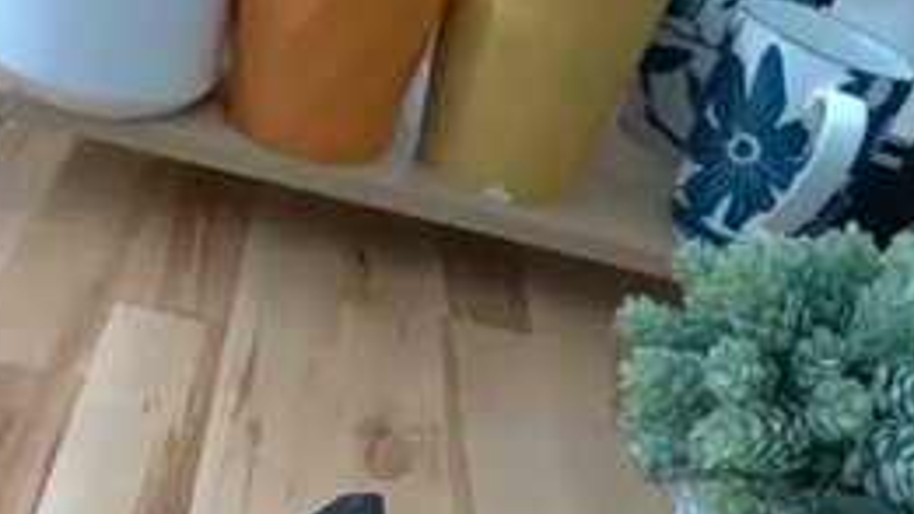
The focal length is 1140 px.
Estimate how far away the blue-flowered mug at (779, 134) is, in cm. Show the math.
Physical size ≈ 7.9 cm
Opposite edges: (703, 103), (868, 170)
Size in pixels = sqrt((868 - 703)^2 + (170 - 103)^2) = 178 px
Distance = focal length * physical size / size in pixels = 1140 * 7.9 / 178 = 50.6 cm
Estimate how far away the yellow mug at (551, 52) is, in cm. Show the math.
Physical size ≈ 8.5 cm
Opposite edges: (442, 21), (634, 76)
Size in pixels = sqrt((634 - 442)^2 + (76 - 21)^2) = 200 px
Distance = focal length * physical size / size in pixels = 1140 * 8.5 / 200 = 48.5 cm
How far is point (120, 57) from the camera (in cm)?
44.3
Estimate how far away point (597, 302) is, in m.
0.57
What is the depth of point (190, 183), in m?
0.53
